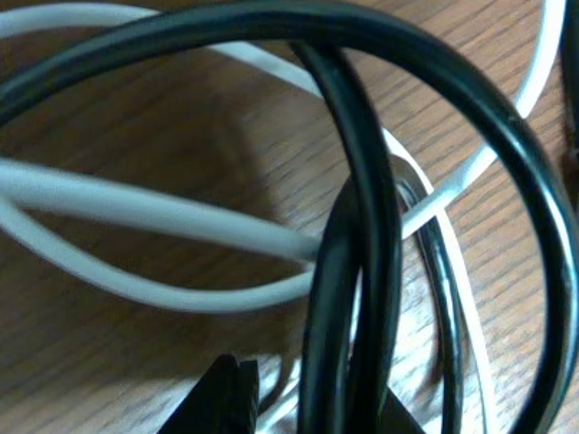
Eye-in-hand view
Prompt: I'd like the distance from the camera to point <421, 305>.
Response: about 11.0 cm

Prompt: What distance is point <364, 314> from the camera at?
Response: about 6.8 cm

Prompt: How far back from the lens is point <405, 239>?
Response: about 10.5 cm

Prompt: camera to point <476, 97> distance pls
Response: about 7.1 cm

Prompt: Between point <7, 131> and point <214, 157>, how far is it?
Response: about 3.7 cm

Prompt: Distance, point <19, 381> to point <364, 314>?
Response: about 7.2 cm

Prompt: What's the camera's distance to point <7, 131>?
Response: about 8.3 cm

